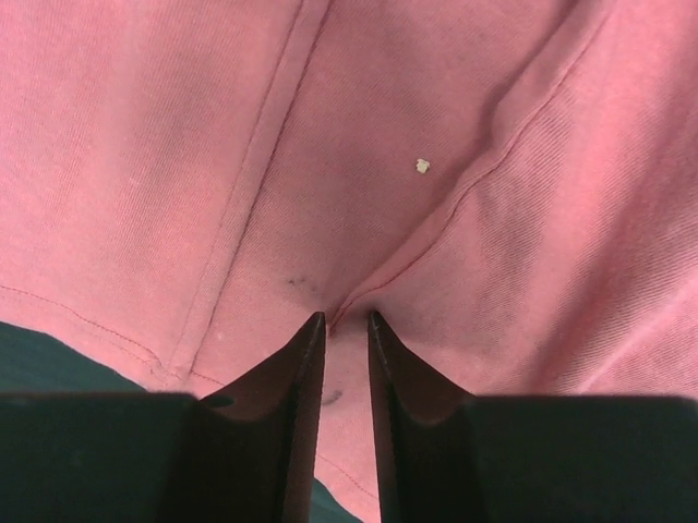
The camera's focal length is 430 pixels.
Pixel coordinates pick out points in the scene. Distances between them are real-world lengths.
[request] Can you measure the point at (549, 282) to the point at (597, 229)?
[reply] 0.020 m
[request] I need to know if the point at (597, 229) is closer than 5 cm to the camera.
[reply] no
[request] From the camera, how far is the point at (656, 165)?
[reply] 0.100 m
